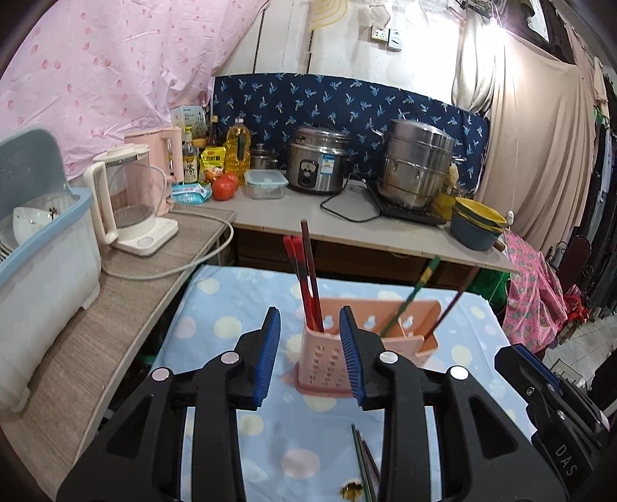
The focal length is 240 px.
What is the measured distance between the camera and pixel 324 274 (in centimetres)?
88.3

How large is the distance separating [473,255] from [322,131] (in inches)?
28.43

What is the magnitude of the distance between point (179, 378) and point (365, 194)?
108.6cm

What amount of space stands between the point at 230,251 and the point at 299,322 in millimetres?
501

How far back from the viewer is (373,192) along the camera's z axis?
942 millimetres

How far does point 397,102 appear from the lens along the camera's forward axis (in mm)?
923

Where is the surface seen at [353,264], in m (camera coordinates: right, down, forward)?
(0.158, 0.050, 0.828)

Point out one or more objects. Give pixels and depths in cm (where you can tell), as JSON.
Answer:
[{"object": "kettle", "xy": [127, 201], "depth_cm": 40.7}, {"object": "pink slotted utensil basket", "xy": [386, 328], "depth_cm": 29.9}, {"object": "dish rack", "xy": [35, 247]}, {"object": "steel steamer pot", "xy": [416, 166], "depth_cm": 72.9}, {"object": "green chopstick", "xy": [417, 288], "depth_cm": 28.0}, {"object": "dark brown chopstick", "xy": [452, 302], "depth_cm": 28.3}]

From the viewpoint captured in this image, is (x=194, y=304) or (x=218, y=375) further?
(x=194, y=304)

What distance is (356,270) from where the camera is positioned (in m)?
0.840

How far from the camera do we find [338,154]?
2.793 feet

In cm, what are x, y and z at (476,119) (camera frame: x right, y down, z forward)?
(88.0, -68.9, 87.2)

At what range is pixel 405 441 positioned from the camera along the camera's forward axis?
0.041 m

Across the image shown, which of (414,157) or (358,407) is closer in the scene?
(358,407)

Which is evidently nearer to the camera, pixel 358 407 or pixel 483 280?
pixel 358 407

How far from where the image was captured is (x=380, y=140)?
1.055 m

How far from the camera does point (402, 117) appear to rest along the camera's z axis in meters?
0.957

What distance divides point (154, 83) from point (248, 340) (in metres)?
0.933
